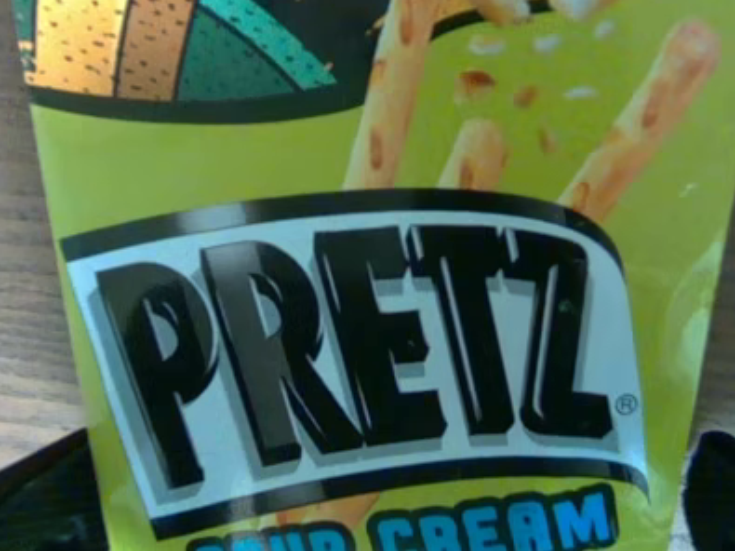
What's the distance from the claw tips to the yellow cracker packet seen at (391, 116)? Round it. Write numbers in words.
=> six centimetres
